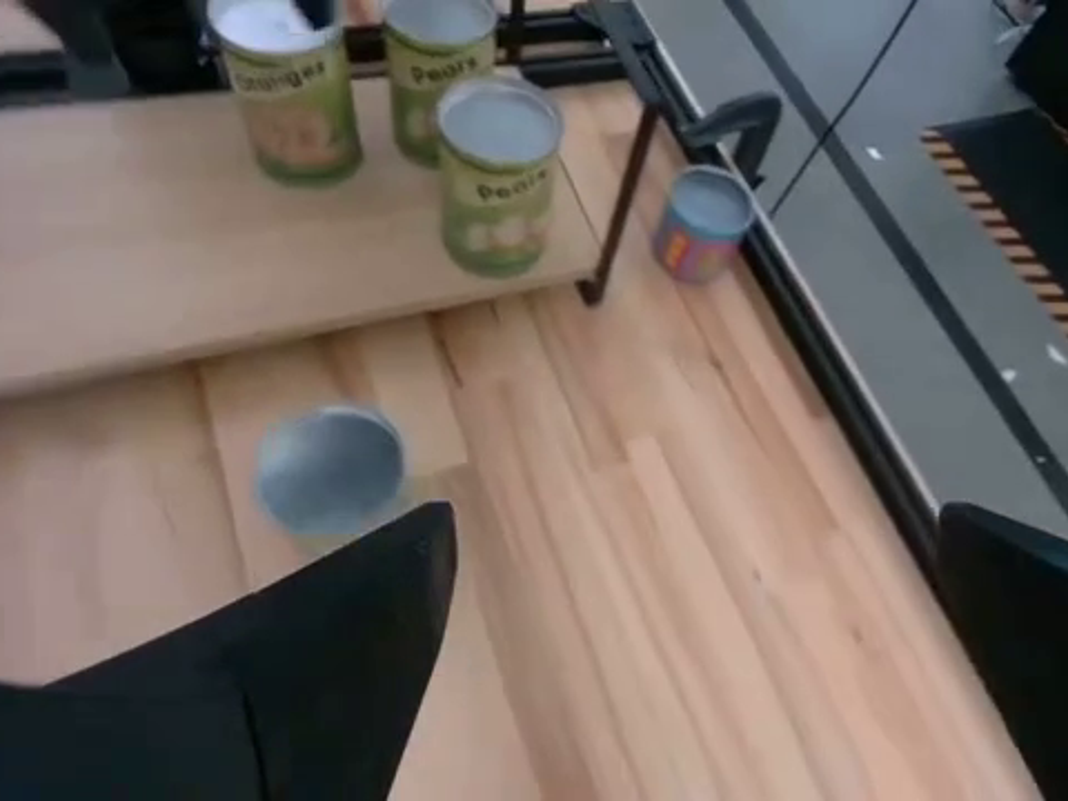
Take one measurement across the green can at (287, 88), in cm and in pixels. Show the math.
Physical size ≈ 6.2 cm
Edge pixels: (239, 98), (350, 77)
Size in pixels = √((350 - 239)² + (98 - 77)²) = 113 px
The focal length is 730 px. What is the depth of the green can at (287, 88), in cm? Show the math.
Depth = focal length × physical size / size in pixels = 730 × 6.2 / 113 = 40.1 cm
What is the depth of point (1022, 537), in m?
0.090
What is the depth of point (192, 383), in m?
0.435
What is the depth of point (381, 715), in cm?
8.1
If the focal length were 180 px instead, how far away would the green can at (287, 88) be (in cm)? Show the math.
Depth = focal length × physical size / size in pixels = 180 × 6.2 / 113 = 9.9 cm
